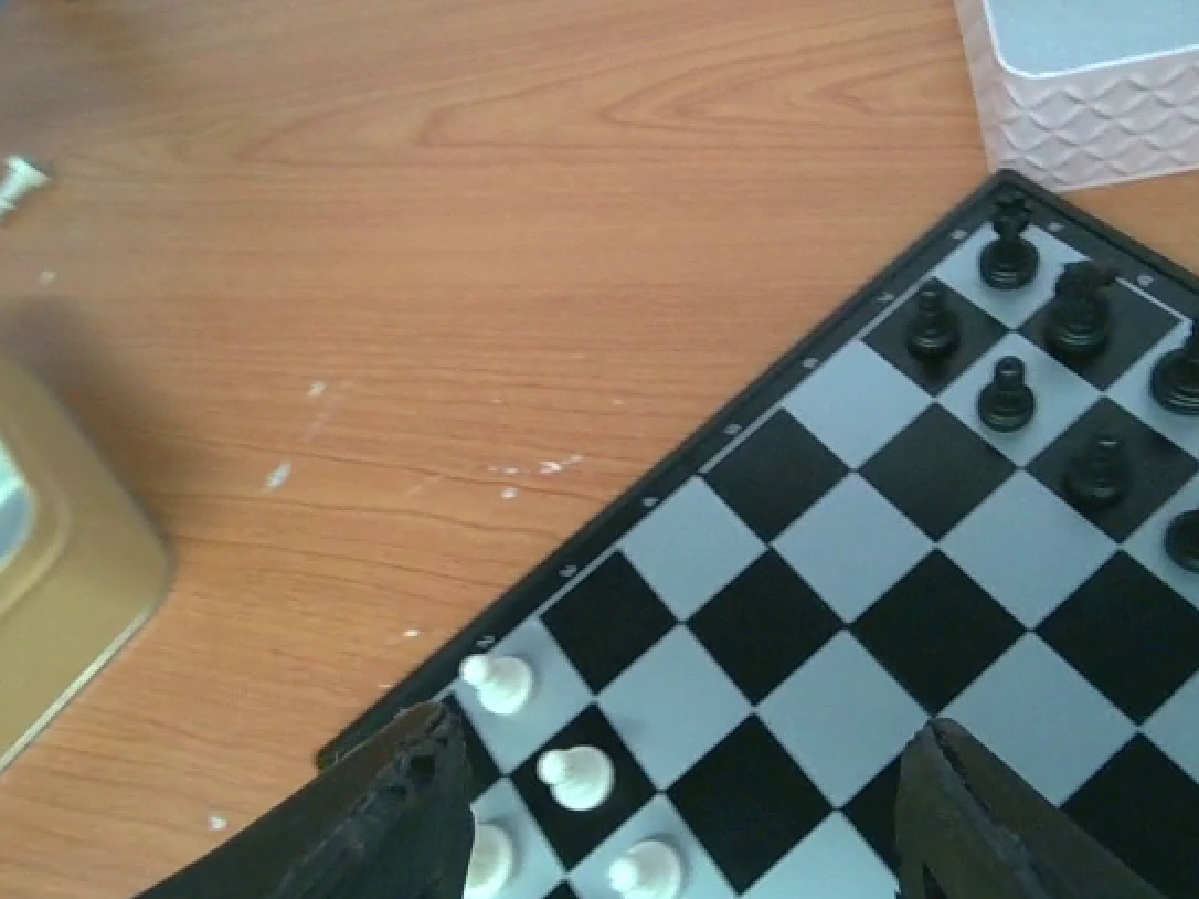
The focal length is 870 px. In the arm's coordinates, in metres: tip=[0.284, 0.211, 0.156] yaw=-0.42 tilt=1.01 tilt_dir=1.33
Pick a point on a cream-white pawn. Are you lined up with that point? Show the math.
Cream-white pawn: pixel (500, 681)
Where the gripper would land if lowered vertically: (845, 846)
Offset right in the image ≈ -0.087 m
Offset up in the image ≈ 0.042 m
Image right, in the arm's axes = (cos(yaw), sin(yaw)) = (cos(-0.42), sin(-0.42)) = (0.913, -0.408)
Image up, in the arm's axes = (-sin(yaw), cos(yaw)) = (0.408, 0.913)
Move = offset right * image right + offset up * image up = -0.087 * (0.913, -0.408) + 0.042 * (0.408, 0.913) = (-0.062, 0.074) m
Goal = tip + move = (0.284, 0.211) + (-0.062, 0.074) = (0.222, 0.285) m
Length of the move = sqrt((-0.062)^2 + 0.074^2) = 0.097 m
Lined up (within 0.02 m)? 0.097 >= 0.02, so no
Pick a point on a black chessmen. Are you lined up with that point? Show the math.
Black chessmen: pixel (1193, 381)
Where the gripper would land if lowered vertically: (845, 846)
Offset right in the image ≈ 0.100 m
Offset up in the image ≈ 0.105 m
Image right, in the arm's axes = (cos(yaw), sin(yaw)) = (cos(-0.42), sin(-0.42)) = (0.913, -0.408)
Image up, in the arm's axes = (-sin(yaw), cos(yaw)) = (0.408, 0.913)
Move = offset right * image right + offset up * image up = 0.100 * (0.913, -0.408) + 0.105 * (0.408, 0.913) = (0.134, 0.055) m
Goal = tip + move = (0.284, 0.211) + (0.134, 0.055) = (0.418, 0.266) m
Length of the move = sqrt(0.134^2 + 0.055^2) = 0.145 m
Lined up (within 0.02 m)? 0.145 >= 0.02, so no
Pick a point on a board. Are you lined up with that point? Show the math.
Board: pixel (853, 564)
Where the gripper would land if lowered vertically: (845, 846)
Offset right in the image ≈ 0.009 m
Offset up in the image ≈ 0.070 m
Image right, in the arm's axes = (cos(yaw), sin(yaw)) = (cos(-0.42), sin(-0.42)) = (0.913, -0.408)
Image up, in the arm's axes = (-sin(yaw), cos(yaw)) = (0.408, 0.913)
Move = offset right * image right + offset up * image up = 0.009 * (0.913, -0.408) + 0.070 * (0.408, 0.913) = (0.037, 0.060) m
Goal = tip + move = (0.284, 0.211) + (0.037, 0.060) = (0.321, 0.271) m
Length of the move = sqrt(0.037^2 + 0.060^2) = 0.070 m
Lined up (within 0.02 m)? 0.070 >= 0.02, so no
